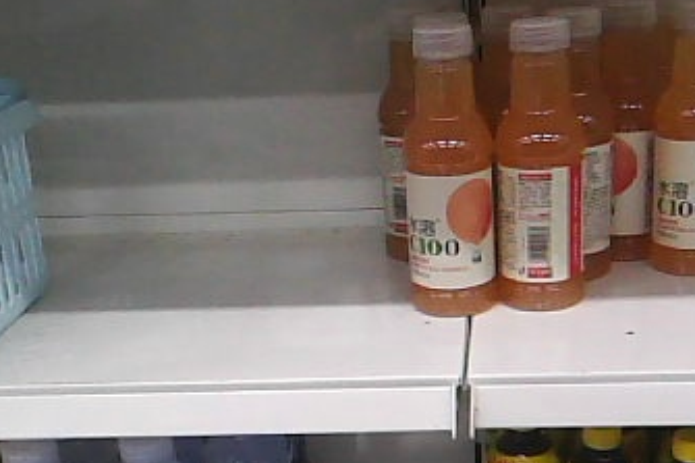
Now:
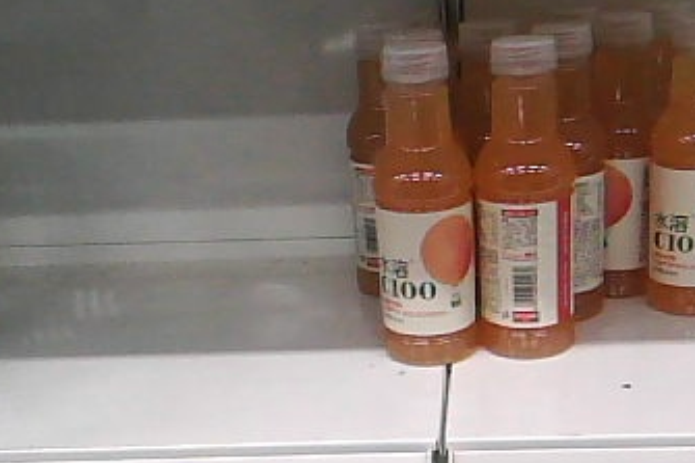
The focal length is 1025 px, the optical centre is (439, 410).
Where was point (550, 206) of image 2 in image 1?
[563, 171]
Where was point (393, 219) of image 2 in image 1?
[421, 182]
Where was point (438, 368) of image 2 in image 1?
[460, 319]
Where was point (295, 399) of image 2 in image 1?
[332, 344]
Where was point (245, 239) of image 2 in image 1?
[282, 210]
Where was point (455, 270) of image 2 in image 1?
[476, 230]
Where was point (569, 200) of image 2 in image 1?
[580, 166]
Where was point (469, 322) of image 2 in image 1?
[489, 278]
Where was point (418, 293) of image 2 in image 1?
[443, 250]
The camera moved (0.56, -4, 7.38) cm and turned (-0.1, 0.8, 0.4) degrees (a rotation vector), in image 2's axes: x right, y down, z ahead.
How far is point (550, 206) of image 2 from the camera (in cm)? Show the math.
Match in image 1: (563, 171)
Lens distortion: small
Corrected for the turn = (563, 171) rotated by (0.1, -0.8, -0.4) degrees = (547, 169)
Shift in y = 169 - 206 = -37 px
Pixels from centre = 169 - 410 = -241 px
Depth = (focal length × move down - pixels from centre × move ahead) / shift = (1025 × (-4) - (-241) × 7.38) / (-37) = (-4100 - (-1778.58)) / (-37) = -2321.42 / (-37) = 62.7 cm
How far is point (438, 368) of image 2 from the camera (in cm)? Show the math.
Match in image 1: (460, 319)
Lens distortion: small
Corrected for the turn = (460, 319) rotated by (0.1, -0.8, -0.4) degrees = (445, 317)
Shift in y = 317 - 368 = -51 px
Pixels from centre = 317 - 410 = -93 px
Depth = (focal length × move down - pixels from centre × move ahead) / shift = (1025 × (-4) - (-93) × 7.38) / (-51) = (-4100 - (-686.34)) / (-51) = -3413.66 / (-51) = 66.9 cm
